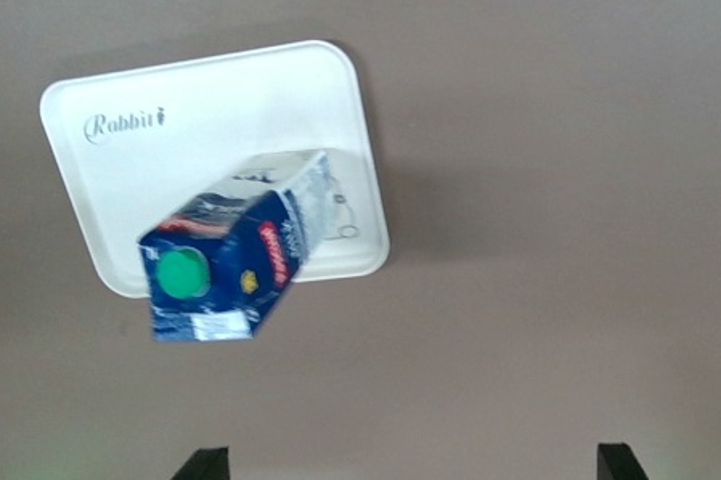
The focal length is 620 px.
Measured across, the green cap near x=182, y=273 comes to 3.5cm.
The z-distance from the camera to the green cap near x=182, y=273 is 38.9cm.
